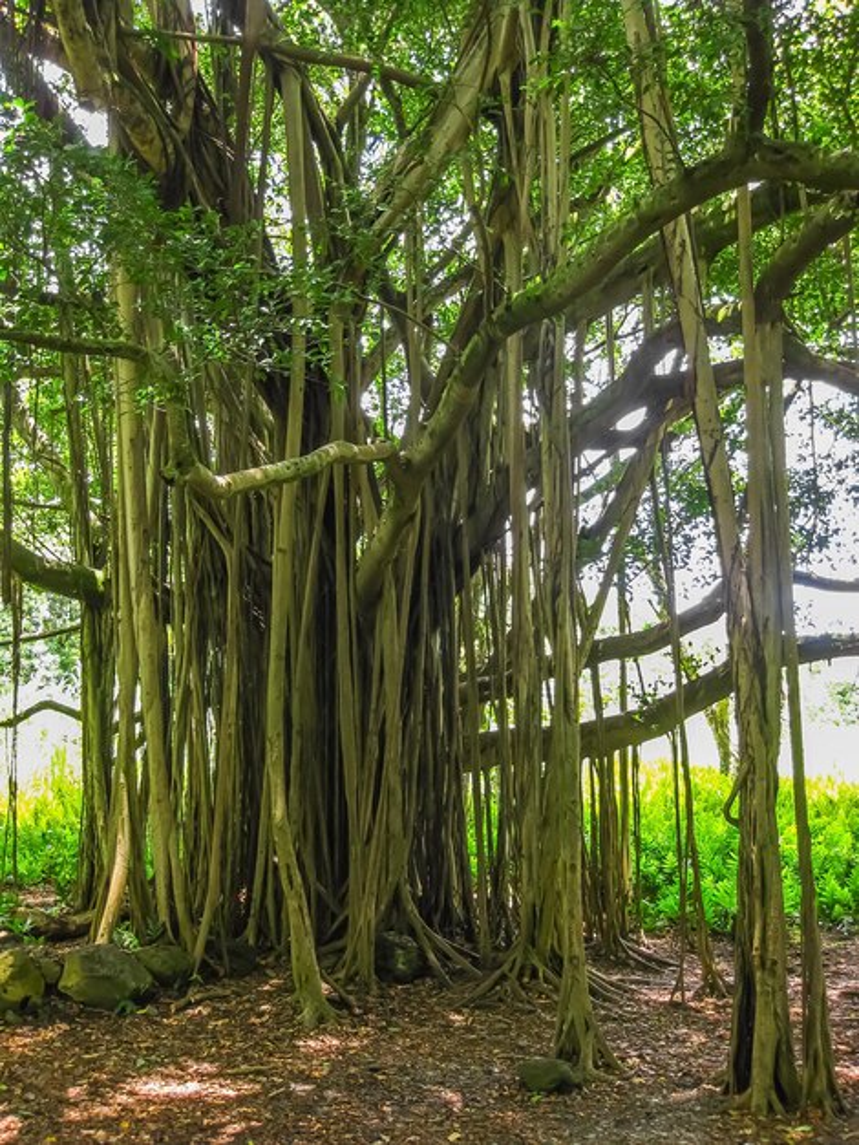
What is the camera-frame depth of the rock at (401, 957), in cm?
414.8
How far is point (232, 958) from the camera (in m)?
4.17
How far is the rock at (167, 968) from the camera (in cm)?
401.6
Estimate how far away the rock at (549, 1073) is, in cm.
295.3
